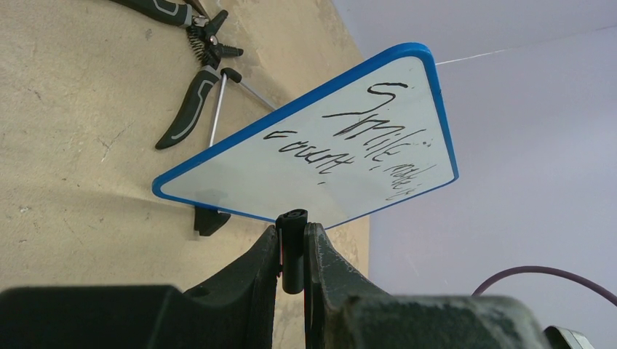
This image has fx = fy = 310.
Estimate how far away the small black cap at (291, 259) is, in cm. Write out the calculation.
Physical size: about 4.0 cm
Endpoints: (291, 211), (291, 294)
Size in pixels = 294 - 211 = 83 px
Depth = focal length * physical size / size in pixels = 310 * 4.0 / 83 = 14.9 cm
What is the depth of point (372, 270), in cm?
79.8
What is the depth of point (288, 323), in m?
0.422
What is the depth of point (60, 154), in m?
0.196
